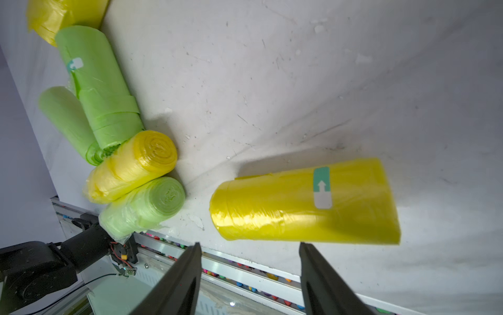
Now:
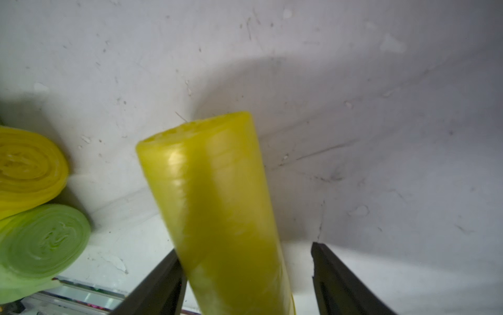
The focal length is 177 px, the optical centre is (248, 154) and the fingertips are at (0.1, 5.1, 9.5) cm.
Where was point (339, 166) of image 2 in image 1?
[341, 139]
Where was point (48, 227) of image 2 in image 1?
[167, 188]
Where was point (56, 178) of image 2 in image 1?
[173, 158]
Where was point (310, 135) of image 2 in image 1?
[319, 120]
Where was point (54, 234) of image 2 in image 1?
[170, 192]
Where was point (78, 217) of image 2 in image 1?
[180, 186]
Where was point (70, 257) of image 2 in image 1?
[176, 207]
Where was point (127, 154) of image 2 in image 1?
[209, 143]
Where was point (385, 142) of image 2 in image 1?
[370, 119]
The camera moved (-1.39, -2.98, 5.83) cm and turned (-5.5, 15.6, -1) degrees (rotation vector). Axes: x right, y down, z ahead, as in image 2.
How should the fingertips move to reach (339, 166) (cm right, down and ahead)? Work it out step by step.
Match in image 1: (341, 139)
Lens distortion: small
Without the rotation = (341, 139) rotated by (5.5, -15.6, 1) degrees = (287, 125)
Shift in x = 287 - 339 = -52 px
Pixels from centre = 287 - 248 = 39 px
Depth = (focal length · move right - pixels from centre · move ahead) / shift = (177 · (-1.39) - 39 · 5.83) / (-52) = (-246.03 - 227.37) / (-52) = -473.4 / (-52) = 9.1 cm
Right of the camera = (x - centre x) · depth / focal length = (339 - 248) · 9.1 / 177 = 4.7 cm
Down from the camera = (y - centre y) · depth / focal length = (166 - 154) · 9.1 / 177 = 0.6 cm
Offset = (right, down, depth) - fingertips = (4.7, 0.6, 9.1) - (0.1, 5.1, 9.5) = (4.6, -4.5, -0.4) cm
Is that point where the fingertips would close? no
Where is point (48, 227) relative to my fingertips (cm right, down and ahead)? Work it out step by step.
Match in image 1: (167, 188)
Lens distortion: small
Without the rotation = (167, 188) rotated by (5.5, -15.6, 1) degrees = (100, 173)
Shift in y = 173 - 227 = -54 px
Pixels from centre = 173 - 154 = 19 px
Depth = (focal length · move down - pixels from centre · move ahead) / shift = (177 · (-2.98) - 19 · 5.83) / (-54) = (-527.46 - 110.77) / (-54) = -638.23 / (-54) = 11.8 cm
Right of the camera ≈ -13.4 cm
Down from the camera ≈ 4.6 cm
Offset = (right, down, depth) - fingertips = (-13.4, 4.6, 11.8) - (0.1, 5.1, 9.5) = (-13.5, -0.5, 2.3) cm
Is that point where the fingertips would close? no
